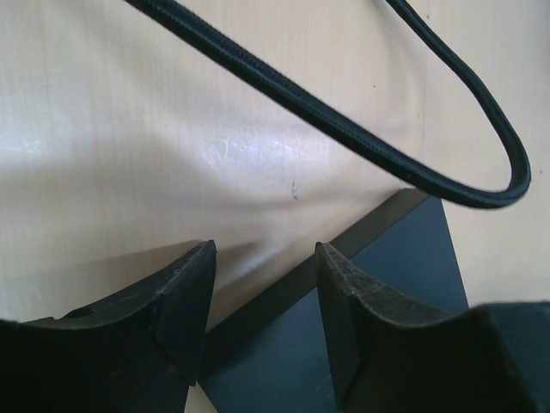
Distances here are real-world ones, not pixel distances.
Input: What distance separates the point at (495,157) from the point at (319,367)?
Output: The point at (495,157) and the point at (319,367) are 21.3 centimeters apart.
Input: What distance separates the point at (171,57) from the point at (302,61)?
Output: The point at (171,57) and the point at (302,61) are 6.4 centimeters apart.
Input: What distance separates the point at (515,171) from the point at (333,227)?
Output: The point at (515,171) and the point at (333,227) are 8.6 centimeters apart.
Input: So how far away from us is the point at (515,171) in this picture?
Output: In camera coordinates, the point at (515,171) has a depth of 13.8 centimeters.
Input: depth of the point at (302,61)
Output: The point at (302,61) sits 16.5 centimeters from the camera.
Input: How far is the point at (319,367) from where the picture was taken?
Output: The depth of the point at (319,367) is 15.7 centimeters.
